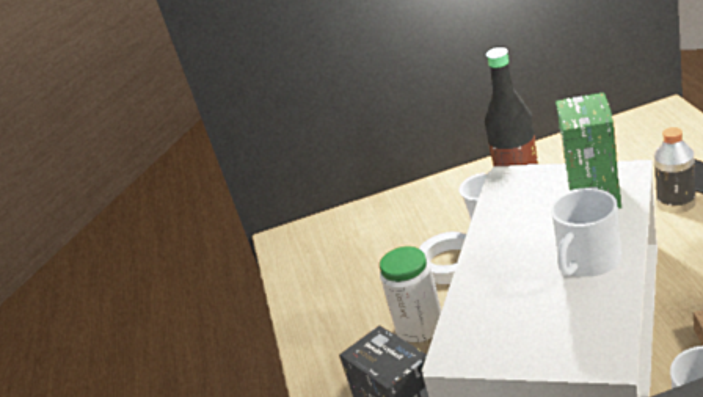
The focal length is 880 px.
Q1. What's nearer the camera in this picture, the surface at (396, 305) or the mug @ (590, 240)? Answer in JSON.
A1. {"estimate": "mug @ (590, 240)"}

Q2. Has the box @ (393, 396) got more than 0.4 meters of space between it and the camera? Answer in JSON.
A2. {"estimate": true}

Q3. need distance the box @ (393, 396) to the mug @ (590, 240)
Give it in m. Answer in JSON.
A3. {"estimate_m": 0.30}

